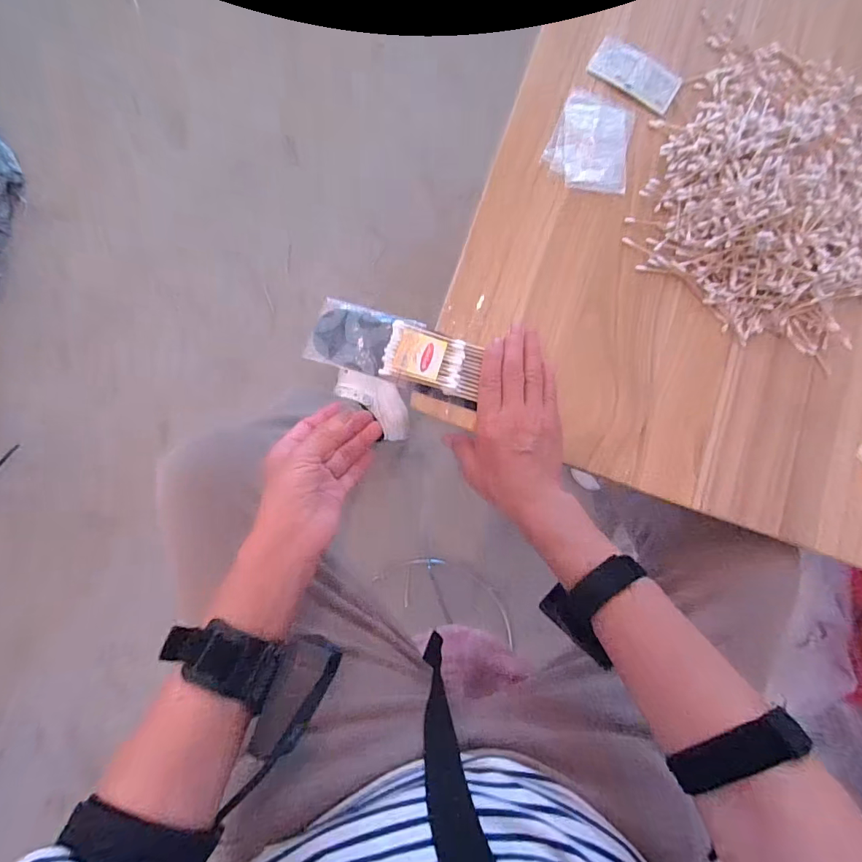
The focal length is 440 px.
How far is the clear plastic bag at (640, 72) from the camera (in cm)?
48.7
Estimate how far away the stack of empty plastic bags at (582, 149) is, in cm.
46.5
